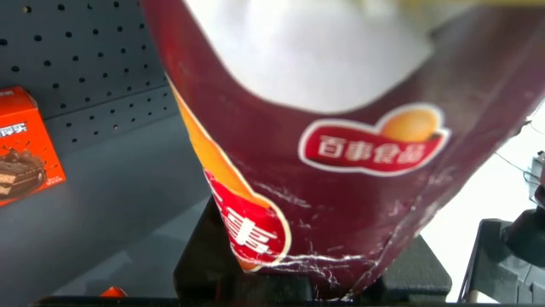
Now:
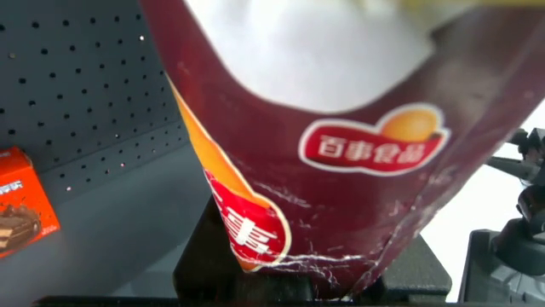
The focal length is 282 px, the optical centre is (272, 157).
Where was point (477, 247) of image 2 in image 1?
[486, 236]
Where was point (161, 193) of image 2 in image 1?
[171, 153]
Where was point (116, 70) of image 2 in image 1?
[131, 12]
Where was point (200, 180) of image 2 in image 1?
hidden
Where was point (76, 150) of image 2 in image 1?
[84, 98]
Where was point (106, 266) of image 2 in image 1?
[113, 223]
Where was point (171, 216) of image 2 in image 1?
[182, 178]
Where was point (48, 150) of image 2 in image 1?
[54, 94]
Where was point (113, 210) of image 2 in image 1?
[121, 166]
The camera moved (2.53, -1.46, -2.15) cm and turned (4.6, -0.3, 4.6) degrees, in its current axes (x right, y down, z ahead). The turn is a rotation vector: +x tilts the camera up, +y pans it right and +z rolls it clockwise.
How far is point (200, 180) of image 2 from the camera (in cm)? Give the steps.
In image 1: hidden, so can't triangulate
Depth by eye ≈ 42.2 cm
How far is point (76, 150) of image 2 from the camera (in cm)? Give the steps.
In image 1: (84, 98)
Lens distortion: small
Without the rotation = (84, 98) rotated by (-4.6, 0.3, -4.6) degrees = (85, 136)
Parallax in y = 136 - 150 = -14 px
Pixels from centre = 136 - 157 = -21 px
Depth = (focal length · move down - pixels from centre · move ahead) / parallax = (282 · (-1.46) - (-21) · (-2.15)) / (-14) = (-411.72 - 45.15) / (-14) = -456.87 / (-14) = 32.6 cm
